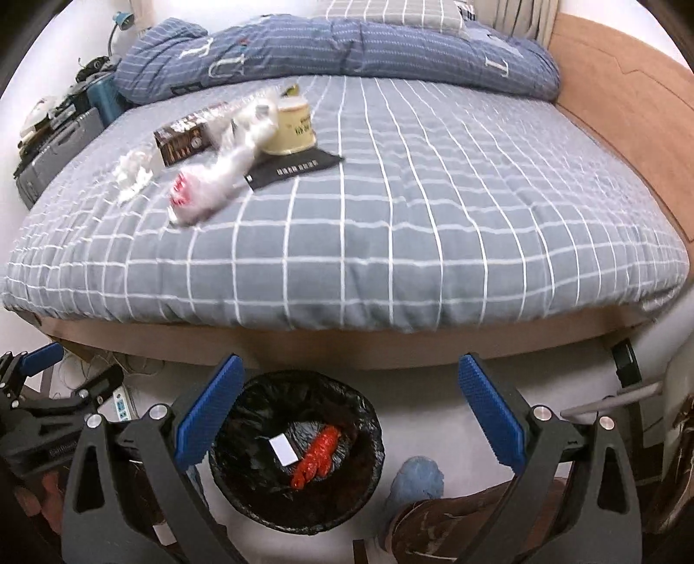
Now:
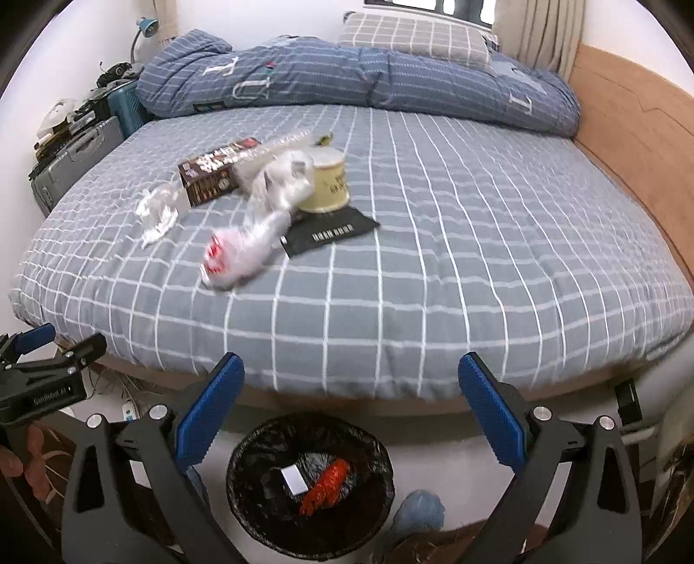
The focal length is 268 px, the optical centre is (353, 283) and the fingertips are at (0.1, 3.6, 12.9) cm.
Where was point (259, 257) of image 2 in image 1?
[223, 190]
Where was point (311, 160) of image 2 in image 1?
[275, 104]
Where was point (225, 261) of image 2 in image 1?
[189, 194]
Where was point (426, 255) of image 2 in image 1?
[392, 181]
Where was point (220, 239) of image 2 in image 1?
[184, 173]
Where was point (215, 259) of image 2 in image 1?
[180, 192]
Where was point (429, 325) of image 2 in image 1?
[396, 242]
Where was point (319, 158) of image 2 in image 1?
[284, 103]
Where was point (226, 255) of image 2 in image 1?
[190, 188]
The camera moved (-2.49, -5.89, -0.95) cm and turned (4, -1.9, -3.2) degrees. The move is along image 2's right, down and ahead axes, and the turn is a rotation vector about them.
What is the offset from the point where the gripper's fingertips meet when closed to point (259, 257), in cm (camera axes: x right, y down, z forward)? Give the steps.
In image 1: (223, 190)
Lens distortion: too large to triangulate
Estimated depth ≈ 25.3 cm
Right of the camera ≈ -9.3 cm
Down from the camera ≈ -2.6 cm
Offset = (right, down, depth) - fingertips = (-9.3, -2.6, 25.3) - (0.1, 3.6, 12.9) = (-9.4, -6.2, 12.4) cm
Would the fingertips close on that exact spot? no
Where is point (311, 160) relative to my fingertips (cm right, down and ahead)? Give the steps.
In image 1: (275, 104)
Lens distortion: too large to triangulate
Estimated depth ≈ 29.0 cm
Right of the camera ≈ -5.0 cm
Down from the camera ≈ -14.4 cm
Offset = (right, down, depth) - fingertips = (-5.0, -14.4, 29.0) - (0.1, 3.6, 12.9) = (-5.1, -18.0, 16.1) cm
Would the fingertips close on that exact spot? no
